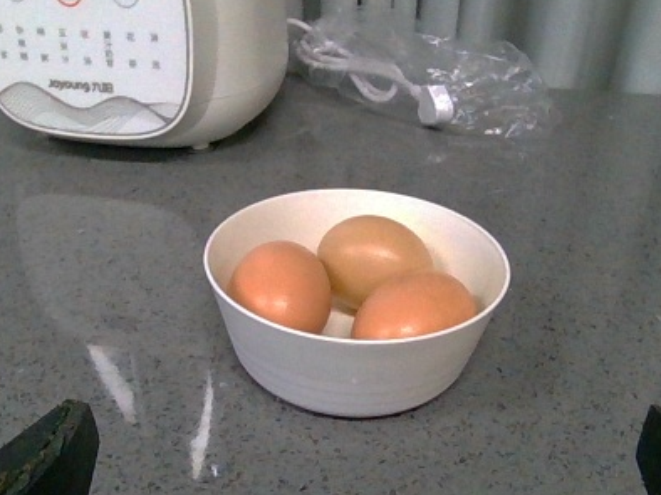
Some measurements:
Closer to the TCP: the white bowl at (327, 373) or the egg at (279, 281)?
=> the white bowl
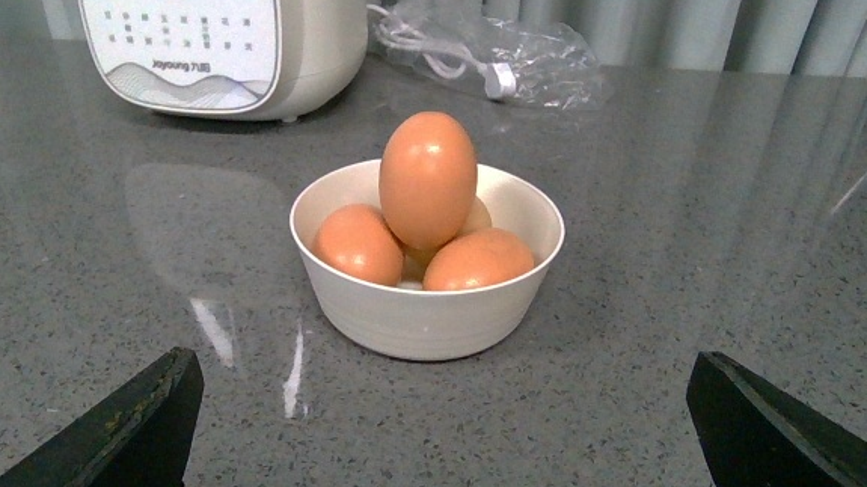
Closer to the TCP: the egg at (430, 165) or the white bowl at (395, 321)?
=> the white bowl
